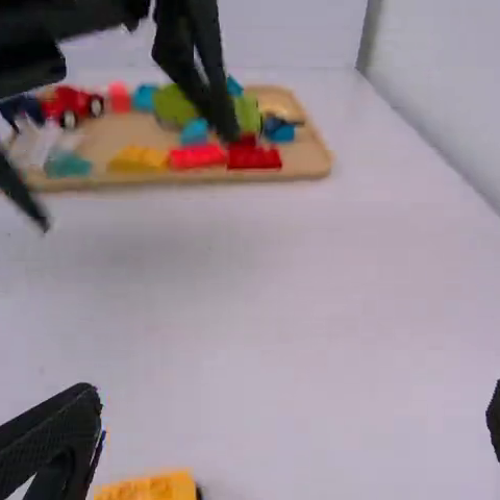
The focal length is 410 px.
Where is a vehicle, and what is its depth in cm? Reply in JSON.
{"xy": [70, 104], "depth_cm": 52.1}
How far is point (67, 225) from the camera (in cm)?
39.4
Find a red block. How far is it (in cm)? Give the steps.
Position in the image: (183, 158)
Opposite edges: (169, 160), (224, 151)
Apparent size = √((224 − 169)² + (160 − 151)²) = 56 px
Real size ≈ 6.5 cm
Depth = focal length × real size ÷ apparent size = 410 × 6.5 ÷ 56 = 47.6 cm
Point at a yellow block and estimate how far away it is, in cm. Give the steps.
Position in the image: (176, 484)
Opposite edges: (111, 484), (195, 484)
Apparent size = 195 − 111 = 84 px
Real size ≈ 4.6 cm
Depth = focal length × real size ÷ apparent size = 410 × 4.6 ÷ 84 = 22.5 cm
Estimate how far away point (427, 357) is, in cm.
32.4
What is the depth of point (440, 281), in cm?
39.1
